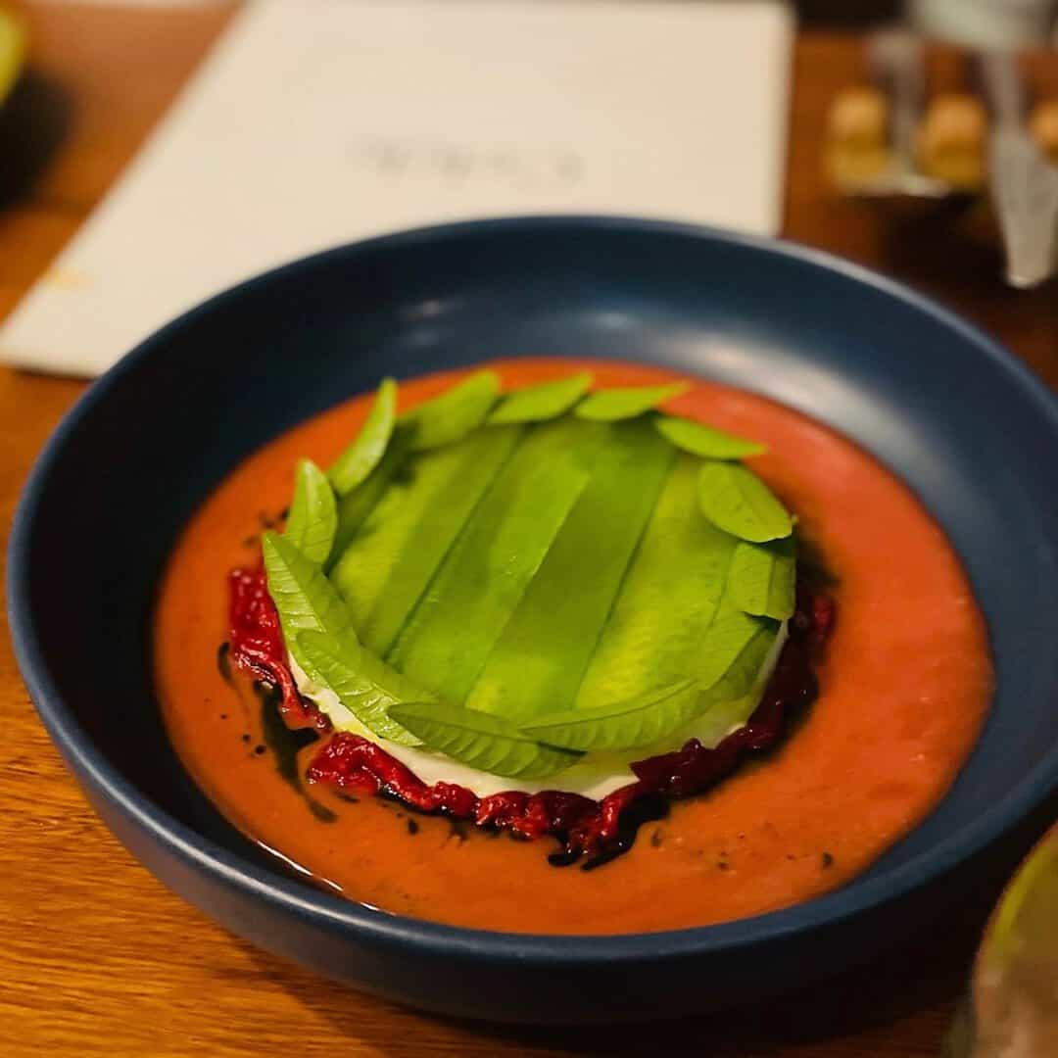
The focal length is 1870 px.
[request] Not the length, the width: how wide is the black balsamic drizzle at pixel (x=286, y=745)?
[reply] roughly 0.5 inches
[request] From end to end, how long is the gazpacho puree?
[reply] roughly 6.2 inches
